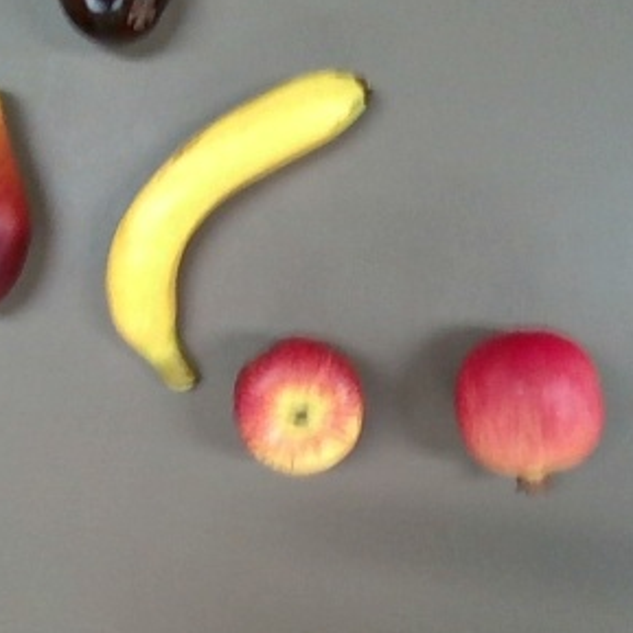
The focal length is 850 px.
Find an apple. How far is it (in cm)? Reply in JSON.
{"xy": [296, 406], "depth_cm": 43.6}
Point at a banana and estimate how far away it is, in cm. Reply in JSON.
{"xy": [301, 112], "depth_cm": 43.0}
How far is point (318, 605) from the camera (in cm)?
52.4
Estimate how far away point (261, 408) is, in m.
0.44
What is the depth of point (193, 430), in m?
0.51
